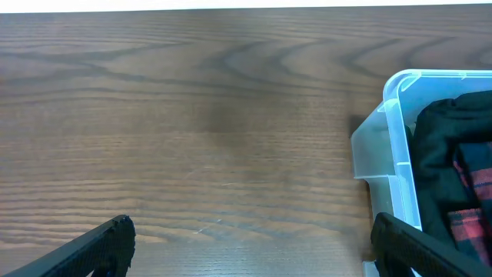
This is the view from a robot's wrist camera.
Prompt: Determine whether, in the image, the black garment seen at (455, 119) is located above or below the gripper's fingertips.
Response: Above

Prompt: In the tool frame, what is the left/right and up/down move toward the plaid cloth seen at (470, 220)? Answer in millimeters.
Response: Right: 199 millimeters, down: 89 millimeters

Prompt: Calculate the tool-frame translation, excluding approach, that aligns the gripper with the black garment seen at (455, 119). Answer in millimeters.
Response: Right: 217 millimeters, down: 23 millimeters

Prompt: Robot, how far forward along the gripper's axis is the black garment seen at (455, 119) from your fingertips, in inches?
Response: 6.7 inches

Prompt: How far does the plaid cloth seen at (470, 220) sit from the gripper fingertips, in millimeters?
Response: 237 millimeters

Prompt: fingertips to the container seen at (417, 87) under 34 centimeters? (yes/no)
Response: Yes

